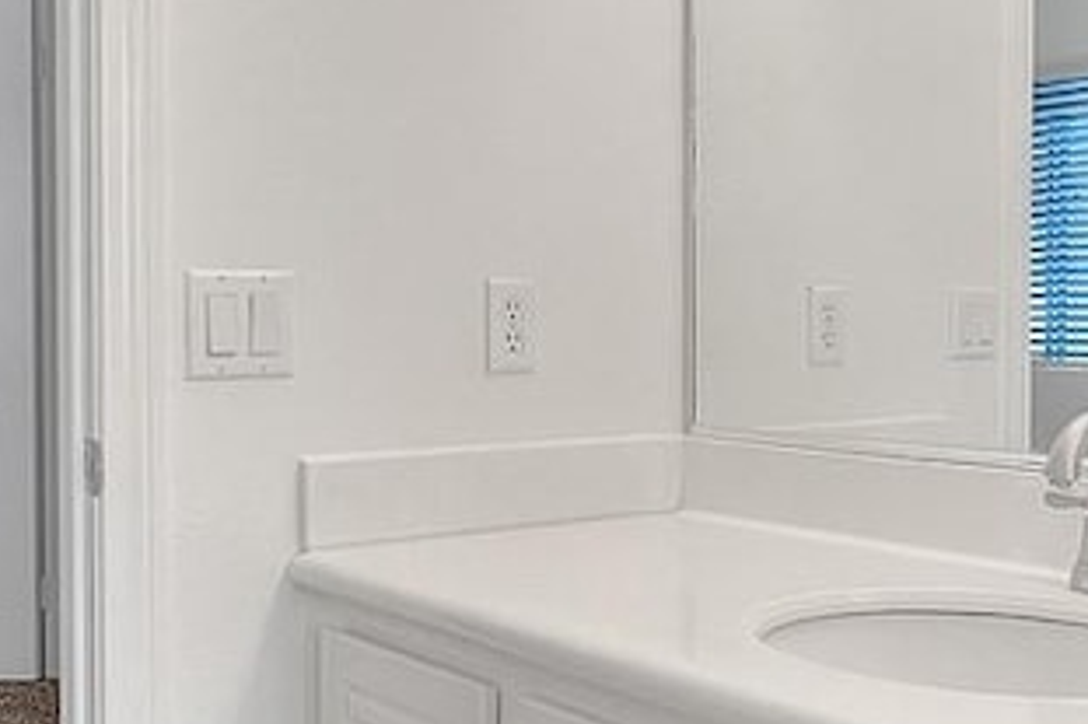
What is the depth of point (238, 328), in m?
1.641
